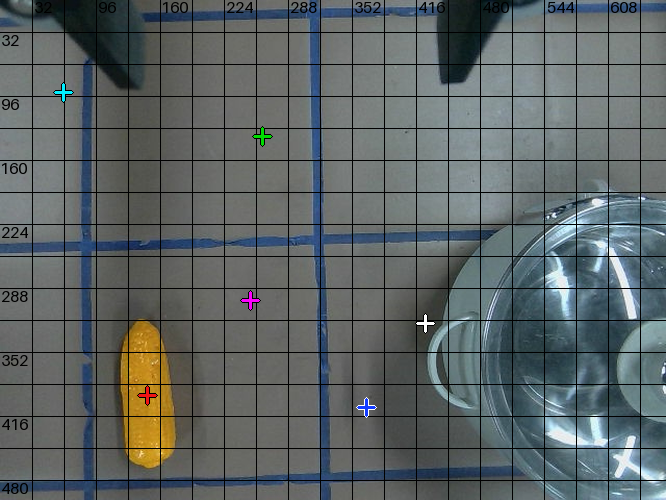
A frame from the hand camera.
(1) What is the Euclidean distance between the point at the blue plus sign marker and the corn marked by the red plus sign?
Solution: 211mm
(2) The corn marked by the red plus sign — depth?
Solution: 447mm
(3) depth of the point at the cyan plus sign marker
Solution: 495mm
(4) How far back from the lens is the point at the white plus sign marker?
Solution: 488mm
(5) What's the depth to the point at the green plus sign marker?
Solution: 495mm
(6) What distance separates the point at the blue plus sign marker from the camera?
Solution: 482mm
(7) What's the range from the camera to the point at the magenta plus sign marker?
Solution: 487mm
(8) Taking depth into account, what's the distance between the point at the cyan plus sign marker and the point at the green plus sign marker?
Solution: 211mm
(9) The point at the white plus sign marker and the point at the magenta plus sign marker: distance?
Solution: 179mm
